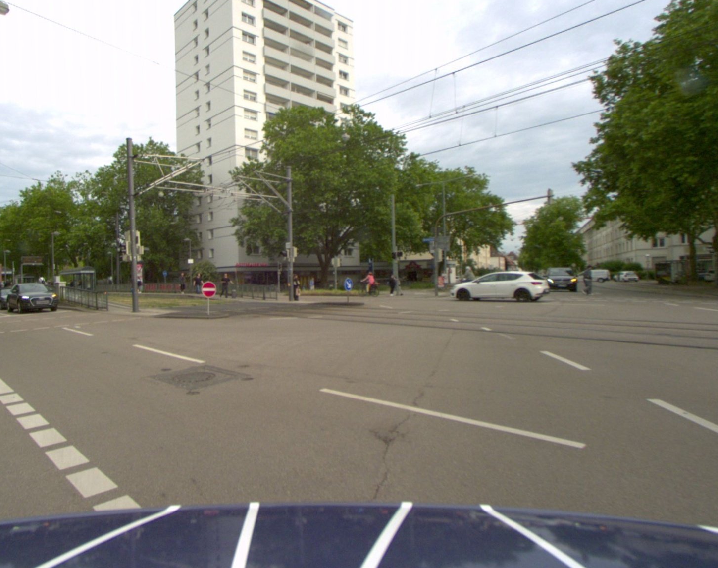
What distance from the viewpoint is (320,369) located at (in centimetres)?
809

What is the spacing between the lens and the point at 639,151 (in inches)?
1069

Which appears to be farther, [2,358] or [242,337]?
[242,337]

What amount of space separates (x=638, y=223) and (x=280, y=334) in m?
55.7

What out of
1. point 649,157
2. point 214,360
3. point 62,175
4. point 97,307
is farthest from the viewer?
point 62,175

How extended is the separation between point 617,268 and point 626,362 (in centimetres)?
8285

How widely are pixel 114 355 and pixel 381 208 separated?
37.9 m

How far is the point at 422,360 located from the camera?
29.3 ft

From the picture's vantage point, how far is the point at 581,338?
11.6m

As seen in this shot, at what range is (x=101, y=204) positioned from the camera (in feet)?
203

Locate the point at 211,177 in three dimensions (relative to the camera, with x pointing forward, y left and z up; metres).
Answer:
(64.45, 22.61, 16.03)

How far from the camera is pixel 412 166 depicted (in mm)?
51981

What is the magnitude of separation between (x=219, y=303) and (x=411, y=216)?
2654cm

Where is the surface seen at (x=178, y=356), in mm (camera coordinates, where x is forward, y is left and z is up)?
(9036, 3913, -1555)

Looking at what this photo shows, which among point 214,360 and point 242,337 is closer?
point 214,360

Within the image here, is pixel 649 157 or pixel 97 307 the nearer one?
pixel 97 307

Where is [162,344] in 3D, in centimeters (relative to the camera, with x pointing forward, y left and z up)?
(1054, 499, -154)

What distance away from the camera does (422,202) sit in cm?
5492

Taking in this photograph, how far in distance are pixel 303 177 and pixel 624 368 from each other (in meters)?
37.3

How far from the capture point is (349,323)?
14.8m

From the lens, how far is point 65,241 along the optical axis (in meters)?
59.0

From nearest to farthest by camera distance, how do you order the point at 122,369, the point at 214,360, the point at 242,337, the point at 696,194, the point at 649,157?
the point at 122,369 → the point at 214,360 → the point at 242,337 → the point at 649,157 → the point at 696,194

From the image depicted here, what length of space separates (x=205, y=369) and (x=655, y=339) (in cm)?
957
